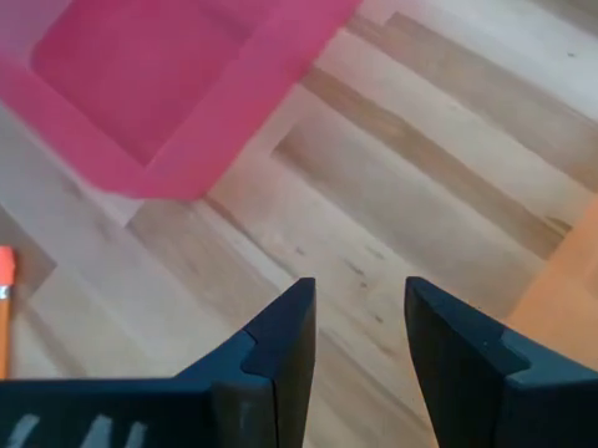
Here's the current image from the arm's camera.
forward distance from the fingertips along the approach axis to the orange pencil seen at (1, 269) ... 12.5 cm
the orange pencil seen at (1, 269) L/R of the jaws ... left
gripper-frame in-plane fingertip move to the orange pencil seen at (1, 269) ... left by 21.1 cm and down by 5.6 cm
